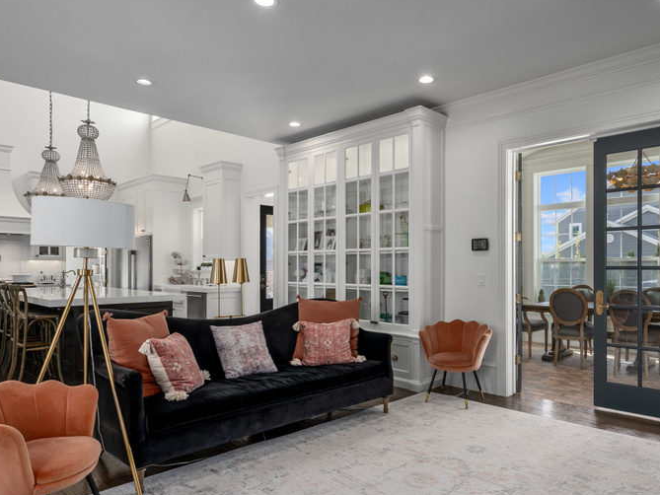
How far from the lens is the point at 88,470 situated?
2109 mm

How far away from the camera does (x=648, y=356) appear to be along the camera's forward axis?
368cm

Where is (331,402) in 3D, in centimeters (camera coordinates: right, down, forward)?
(2, 115, 366)

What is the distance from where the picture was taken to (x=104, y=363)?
2970 millimetres

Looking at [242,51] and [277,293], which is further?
[277,293]

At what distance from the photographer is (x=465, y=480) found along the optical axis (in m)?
2.67

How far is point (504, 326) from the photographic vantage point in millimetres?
4463

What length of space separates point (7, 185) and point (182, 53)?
7.20m

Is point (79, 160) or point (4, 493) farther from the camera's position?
point (79, 160)

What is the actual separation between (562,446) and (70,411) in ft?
9.51

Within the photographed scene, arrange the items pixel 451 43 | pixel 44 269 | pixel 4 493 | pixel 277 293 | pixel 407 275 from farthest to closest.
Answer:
pixel 44 269, pixel 277 293, pixel 407 275, pixel 451 43, pixel 4 493

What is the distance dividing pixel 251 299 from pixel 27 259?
481 centimetres

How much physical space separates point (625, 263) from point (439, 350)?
1767 mm

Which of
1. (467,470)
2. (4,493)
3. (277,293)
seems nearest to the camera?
(4,493)

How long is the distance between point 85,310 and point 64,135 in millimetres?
8795

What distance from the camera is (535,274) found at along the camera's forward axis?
7906 mm

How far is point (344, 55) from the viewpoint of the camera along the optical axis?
3.91 meters

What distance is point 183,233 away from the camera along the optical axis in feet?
31.7

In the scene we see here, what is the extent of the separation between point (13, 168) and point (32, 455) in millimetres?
9293

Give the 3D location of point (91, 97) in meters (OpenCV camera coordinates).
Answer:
(-2.21, -1.40, 4.98)

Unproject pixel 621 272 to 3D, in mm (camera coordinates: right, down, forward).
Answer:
(2332, 201, 3857)

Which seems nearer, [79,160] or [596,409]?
[596,409]

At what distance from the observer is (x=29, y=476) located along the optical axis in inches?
75.3
